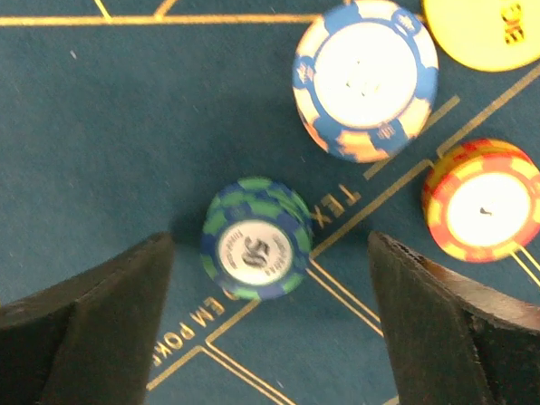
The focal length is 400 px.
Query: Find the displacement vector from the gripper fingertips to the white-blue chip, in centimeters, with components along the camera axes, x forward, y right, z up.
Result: (-4.0, 2.8, 6.0)
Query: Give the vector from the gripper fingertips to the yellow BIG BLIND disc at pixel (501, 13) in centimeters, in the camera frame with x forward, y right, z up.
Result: (-3.2, 7.0, 8.0)
